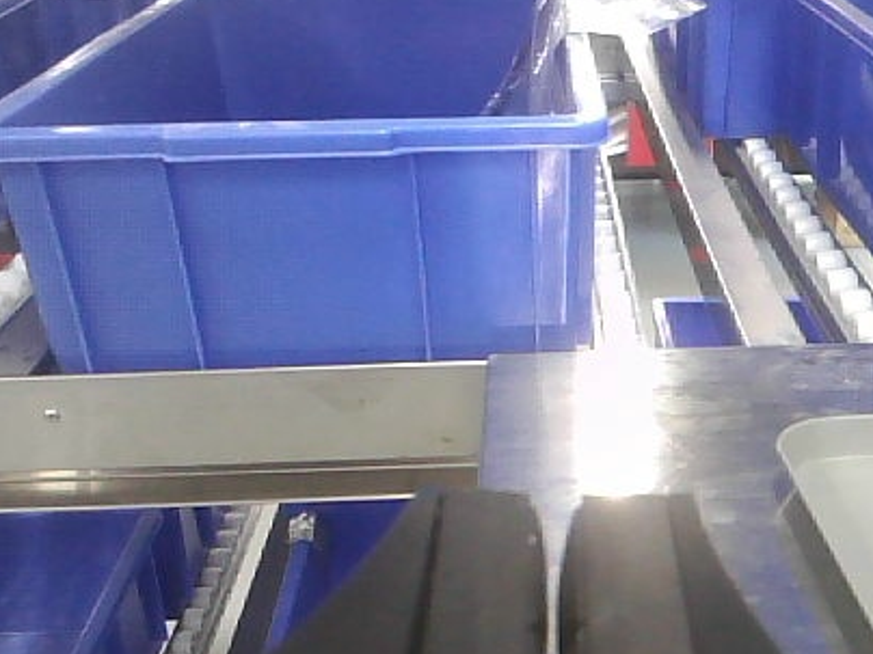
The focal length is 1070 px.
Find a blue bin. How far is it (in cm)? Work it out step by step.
Position in the image: (273, 171)
Endpoints: (2, 181), (594, 161)
Apparent size = √((594 − 2)² + (181 − 161)²) = 592 px
Real size ≈ 31.9 cm
Distance from the camera = focal length × real size / apparent size = 1070 × 31.9 / 592 = 57.7 cm
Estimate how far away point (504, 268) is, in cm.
61.5
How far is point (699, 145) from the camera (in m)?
0.981
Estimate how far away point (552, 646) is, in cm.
9.7
